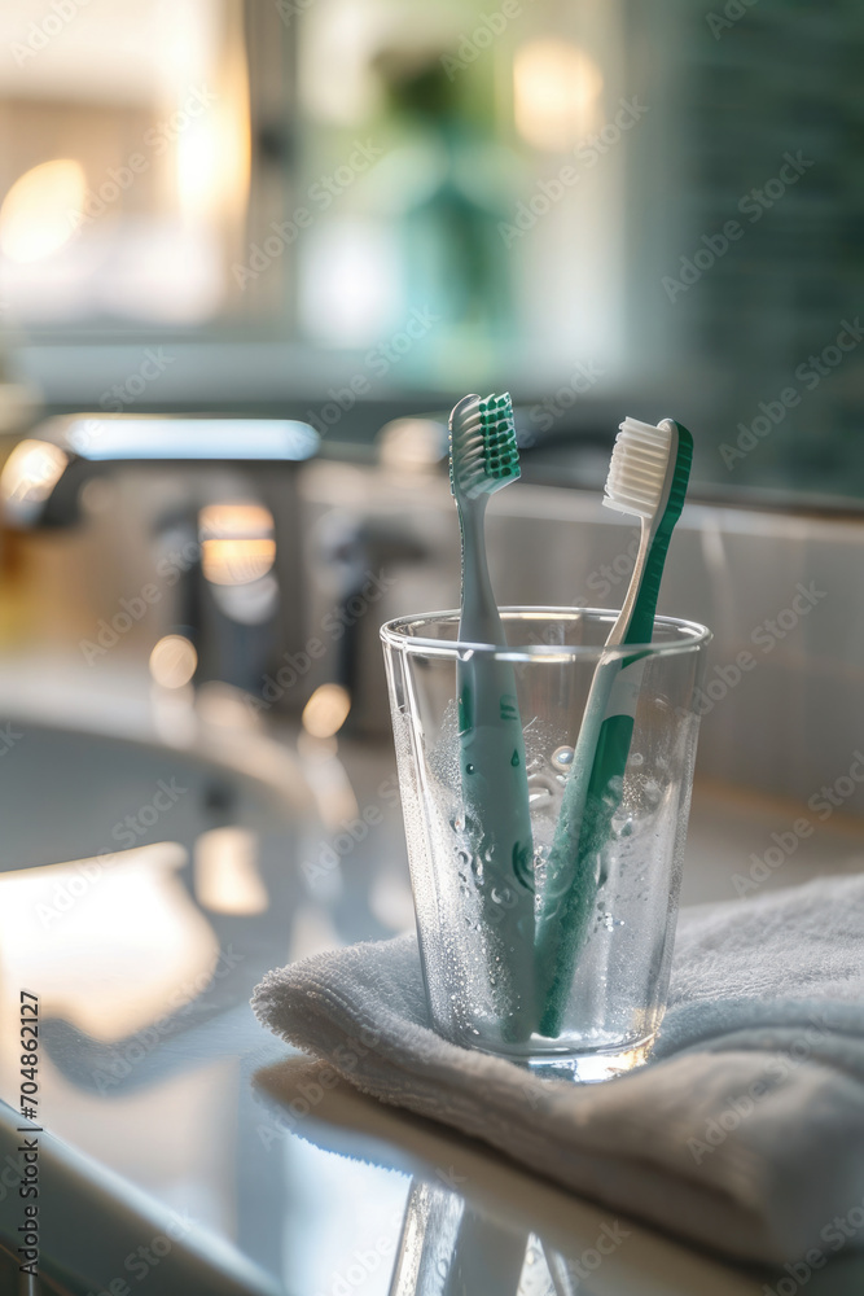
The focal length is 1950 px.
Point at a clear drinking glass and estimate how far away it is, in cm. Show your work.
Position in the image: (606, 868)
Endpoints: (536, 608), (556, 1075)
Size in the image = √((556 - 536)² + (1075 - 608)²) = 467 px
Real size ≈ 12.4 cm
Depth = focal length · real size / size in the image = 1950 · 12.4 / 467 = 51.8 cm
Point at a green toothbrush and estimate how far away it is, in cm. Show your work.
Position in the image: (491, 719)
Endpoints: (470, 398), (512, 1041)
Size in the image = √((512 - 470)² + (1041 - 398)²) = 644 px
Real size ≈ 16.7 cm
Depth = focal length · real size / size in the image = 1950 · 16.7 / 644 = 50.6 cm
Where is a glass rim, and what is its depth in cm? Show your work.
Position in the image: (540, 651)
Endpoints: (380, 633), (711, 638)
Size in the image = √((711 - 380)² + (638 - 633)²) = 331 px
Real size ≈ 8.8 cm
Depth = focal length · real size / size in the image = 1950 · 8.8 / 331 = 51.8 cm
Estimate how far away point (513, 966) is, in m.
0.507
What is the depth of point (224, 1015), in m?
0.595
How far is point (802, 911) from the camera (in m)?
0.628
